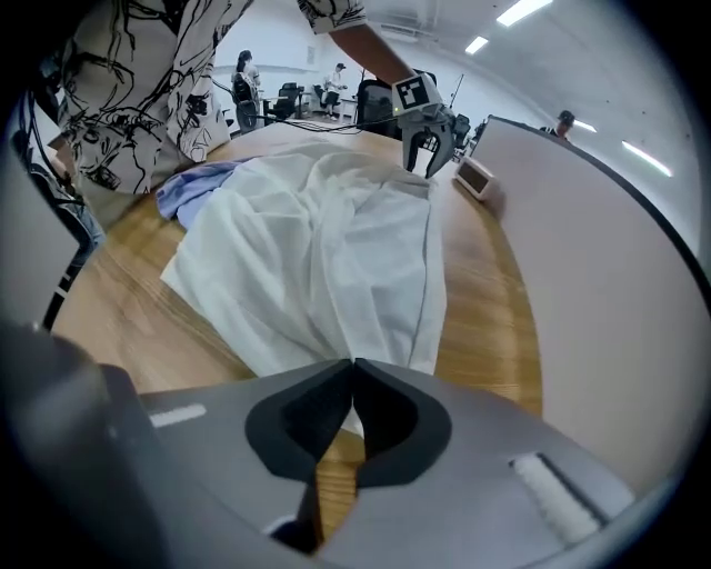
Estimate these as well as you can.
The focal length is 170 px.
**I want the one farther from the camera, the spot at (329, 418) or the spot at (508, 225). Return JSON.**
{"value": "spot at (508, 225)"}

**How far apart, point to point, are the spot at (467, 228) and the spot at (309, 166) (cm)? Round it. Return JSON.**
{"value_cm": 30}

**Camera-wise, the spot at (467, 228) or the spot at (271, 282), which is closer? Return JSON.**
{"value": "spot at (271, 282)"}

